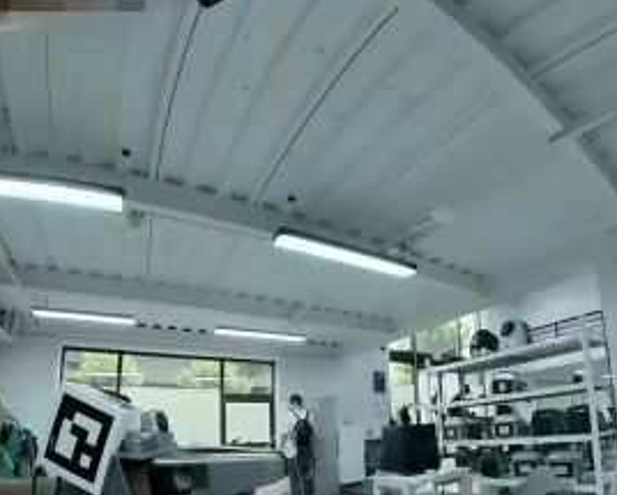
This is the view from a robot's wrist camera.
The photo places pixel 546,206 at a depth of 2.57 m.
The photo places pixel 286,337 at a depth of 5.58 m.
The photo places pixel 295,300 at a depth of 5.16 m.
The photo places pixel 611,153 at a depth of 1.91 m.
